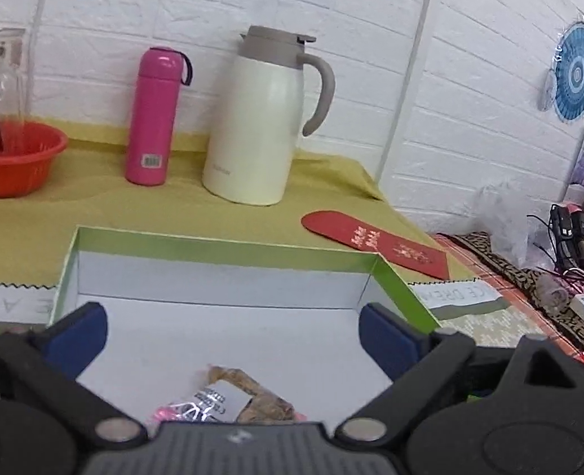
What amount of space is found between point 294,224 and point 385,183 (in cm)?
33.8

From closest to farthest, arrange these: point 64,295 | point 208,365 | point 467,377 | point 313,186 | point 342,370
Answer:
point 467,377, point 64,295, point 208,365, point 342,370, point 313,186

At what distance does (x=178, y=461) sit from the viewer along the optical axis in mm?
53

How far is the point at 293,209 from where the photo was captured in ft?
2.128

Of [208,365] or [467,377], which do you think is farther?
[208,365]

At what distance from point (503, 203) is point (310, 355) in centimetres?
86.1

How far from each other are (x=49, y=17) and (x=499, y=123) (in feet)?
3.236

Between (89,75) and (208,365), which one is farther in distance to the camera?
(89,75)

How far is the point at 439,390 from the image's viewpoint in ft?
0.253

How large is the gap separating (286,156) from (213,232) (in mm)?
177

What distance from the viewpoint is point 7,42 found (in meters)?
0.365

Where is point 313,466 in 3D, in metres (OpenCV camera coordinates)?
(0.004, 0.033, 0.055)

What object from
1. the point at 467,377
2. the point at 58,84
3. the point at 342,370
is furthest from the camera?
the point at 58,84

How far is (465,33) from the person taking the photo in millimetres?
768

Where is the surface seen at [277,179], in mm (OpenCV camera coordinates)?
(-21, -87, 629)

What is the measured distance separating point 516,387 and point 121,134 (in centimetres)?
63.6

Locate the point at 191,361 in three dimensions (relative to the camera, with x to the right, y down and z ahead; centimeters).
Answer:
(-7.5, 9.6, 30.6)

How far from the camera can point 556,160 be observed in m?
1.121

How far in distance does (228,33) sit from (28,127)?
340mm

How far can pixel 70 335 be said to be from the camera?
10.6cm

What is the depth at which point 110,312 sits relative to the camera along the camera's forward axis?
0.324m

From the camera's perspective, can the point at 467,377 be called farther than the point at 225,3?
No

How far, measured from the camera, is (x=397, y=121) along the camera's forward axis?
801mm
